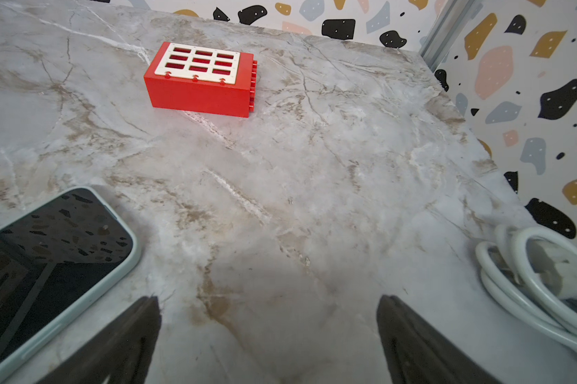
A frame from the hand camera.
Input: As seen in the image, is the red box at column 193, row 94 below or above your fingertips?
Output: above
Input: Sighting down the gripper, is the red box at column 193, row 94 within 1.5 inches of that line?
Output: no
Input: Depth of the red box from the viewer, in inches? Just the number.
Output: 8.8
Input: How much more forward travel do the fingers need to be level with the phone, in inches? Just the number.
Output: 1.0
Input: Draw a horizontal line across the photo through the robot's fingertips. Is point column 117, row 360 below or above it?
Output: below
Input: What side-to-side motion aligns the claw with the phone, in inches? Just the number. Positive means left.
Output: +5.3
